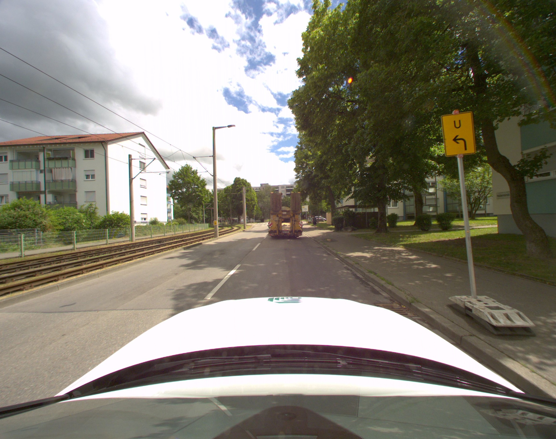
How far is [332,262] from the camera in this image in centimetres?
716

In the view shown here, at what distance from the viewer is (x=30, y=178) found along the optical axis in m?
26.6

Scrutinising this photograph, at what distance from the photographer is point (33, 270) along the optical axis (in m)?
7.76

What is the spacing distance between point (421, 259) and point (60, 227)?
22.3 metres

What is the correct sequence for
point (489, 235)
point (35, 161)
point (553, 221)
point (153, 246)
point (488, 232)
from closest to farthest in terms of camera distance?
point (553, 221), point (489, 235), point (488, 232), point (153, 246), point (35, 161)

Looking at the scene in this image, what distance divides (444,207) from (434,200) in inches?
68.5

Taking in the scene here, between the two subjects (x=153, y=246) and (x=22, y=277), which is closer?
(x=22, y=277)

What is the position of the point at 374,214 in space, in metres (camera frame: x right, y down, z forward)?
(8.78, -0.35, 19.69)

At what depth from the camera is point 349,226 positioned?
1934 centimetres

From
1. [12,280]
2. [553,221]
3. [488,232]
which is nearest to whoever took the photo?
[12,280]

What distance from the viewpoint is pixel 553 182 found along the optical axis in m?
8.14

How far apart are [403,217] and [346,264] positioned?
99.4 ft

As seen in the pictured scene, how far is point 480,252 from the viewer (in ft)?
21.4

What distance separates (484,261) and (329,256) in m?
4.49

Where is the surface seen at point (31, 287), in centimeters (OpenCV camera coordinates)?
(-663, 180, 550)

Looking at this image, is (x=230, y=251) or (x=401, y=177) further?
(x=401, y=177)

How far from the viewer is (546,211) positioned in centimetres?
843

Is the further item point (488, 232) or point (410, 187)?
point (410, 187)

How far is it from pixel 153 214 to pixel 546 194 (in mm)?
42186

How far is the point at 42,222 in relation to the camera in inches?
555

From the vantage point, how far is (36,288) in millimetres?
5210

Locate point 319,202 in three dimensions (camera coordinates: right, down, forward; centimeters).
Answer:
(867, -365, 4766)

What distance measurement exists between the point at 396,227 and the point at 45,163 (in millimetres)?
42292
